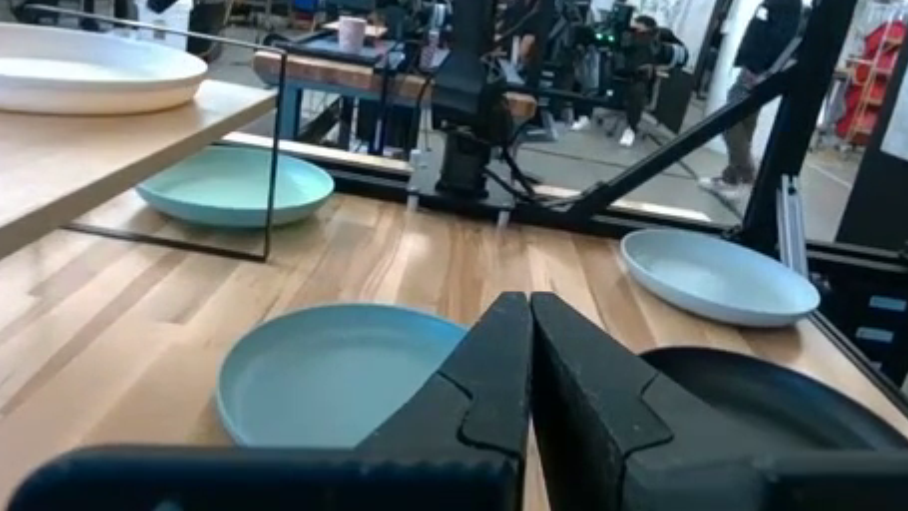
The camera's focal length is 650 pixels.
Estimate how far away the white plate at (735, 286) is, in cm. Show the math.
True span ≈ 19.2 cm
Edges: (622, 247), (811, 310)
Span in pixels = √((811 − 622)² + (310 − 247)²) = 199 px
Distance from the camera = focal length × true span ÷ span in pixels = 650 × 19.2 ÷ 199 = 62.7 cm
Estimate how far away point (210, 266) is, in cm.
53.6
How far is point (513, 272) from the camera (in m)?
0.634
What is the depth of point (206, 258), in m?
0.546
